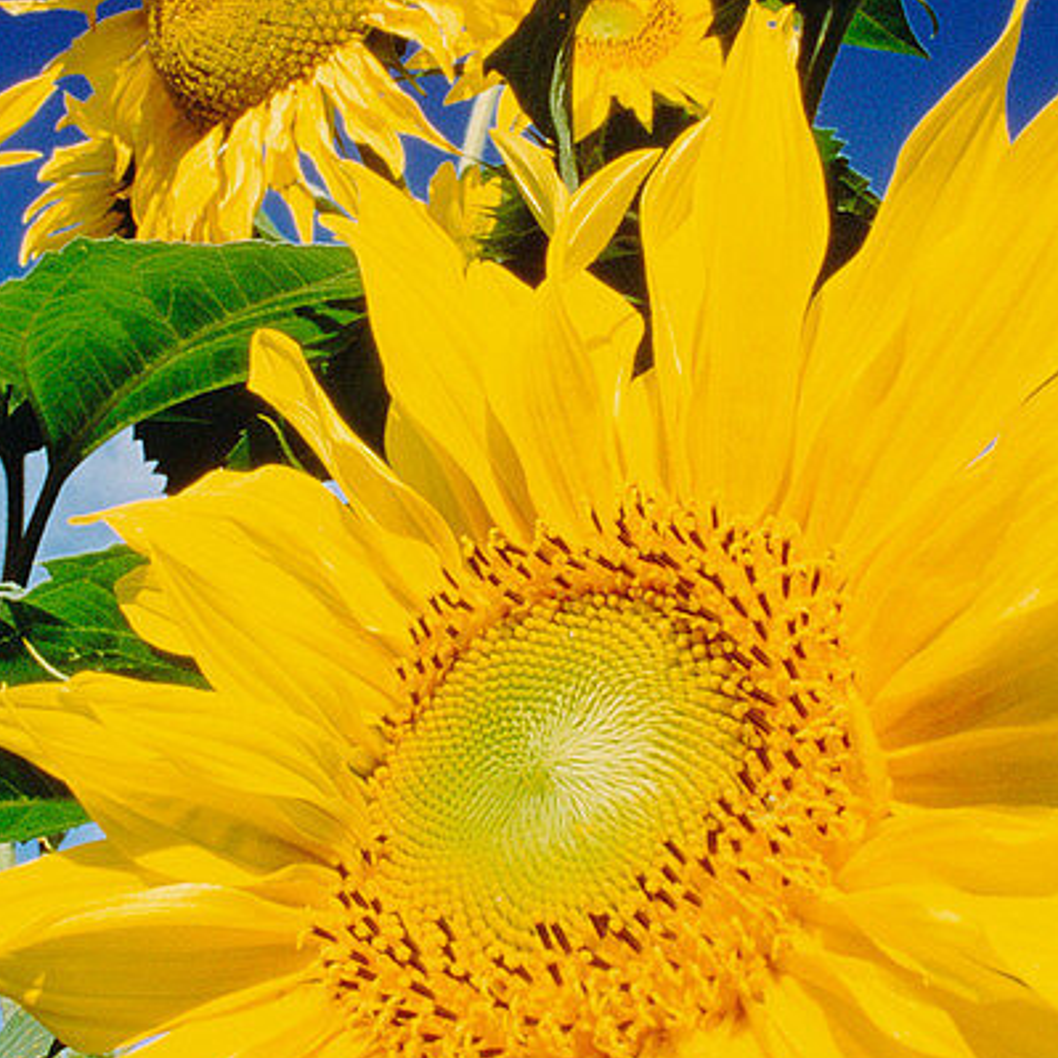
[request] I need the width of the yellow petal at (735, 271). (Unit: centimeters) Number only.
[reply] 2.4
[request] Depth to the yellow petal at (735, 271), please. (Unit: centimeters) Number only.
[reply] 31.0
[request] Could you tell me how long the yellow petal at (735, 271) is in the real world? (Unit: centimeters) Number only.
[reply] 7.0
